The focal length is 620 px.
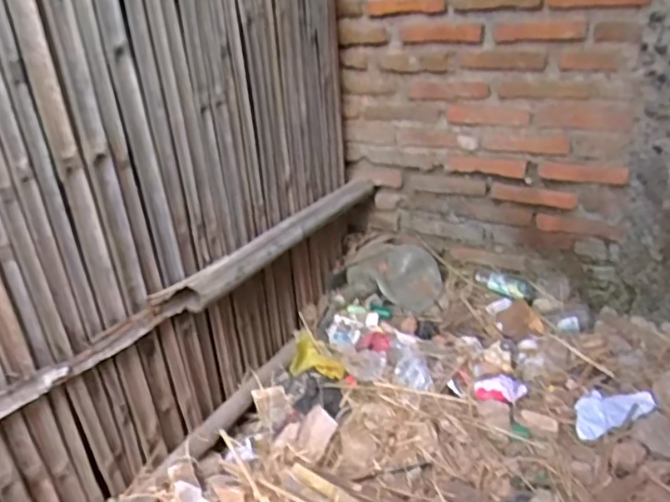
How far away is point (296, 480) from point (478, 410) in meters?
0.391

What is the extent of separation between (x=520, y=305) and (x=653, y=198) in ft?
1.313

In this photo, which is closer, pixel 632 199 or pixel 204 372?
pixel 204 372

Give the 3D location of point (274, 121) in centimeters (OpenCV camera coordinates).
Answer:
(-13.7, -29.1, 139.3)

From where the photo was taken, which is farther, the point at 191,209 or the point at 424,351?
the point at 424,351

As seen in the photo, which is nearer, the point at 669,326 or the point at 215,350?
the point at 215,350

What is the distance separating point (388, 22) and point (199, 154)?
2.432ft

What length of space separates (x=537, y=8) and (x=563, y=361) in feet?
2.716

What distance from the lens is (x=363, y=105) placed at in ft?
5.730

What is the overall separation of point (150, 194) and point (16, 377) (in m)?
0.371

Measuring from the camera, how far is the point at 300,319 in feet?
5.138

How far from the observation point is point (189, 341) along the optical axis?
1.203 metres

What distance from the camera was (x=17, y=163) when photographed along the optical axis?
2.806 feet

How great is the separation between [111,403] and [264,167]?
23.62 inches

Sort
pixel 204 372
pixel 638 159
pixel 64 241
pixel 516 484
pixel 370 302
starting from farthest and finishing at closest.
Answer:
pixel 370 302
pixel 638 159
pixel 204 372
pixel 516 484
pixel 64 241

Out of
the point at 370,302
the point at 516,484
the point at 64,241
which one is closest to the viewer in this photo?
the point at 64,241

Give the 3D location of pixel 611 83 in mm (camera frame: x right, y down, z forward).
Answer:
(640, -389, 1435)

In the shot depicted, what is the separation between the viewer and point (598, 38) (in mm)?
1431

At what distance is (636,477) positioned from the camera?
1.078 m

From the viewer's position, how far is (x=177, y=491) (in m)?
1.065

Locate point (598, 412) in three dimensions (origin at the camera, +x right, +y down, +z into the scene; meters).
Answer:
(0.521, 0.320, 1.223)

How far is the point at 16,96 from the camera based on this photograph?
0.851 meters

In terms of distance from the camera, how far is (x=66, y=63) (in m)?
0.922
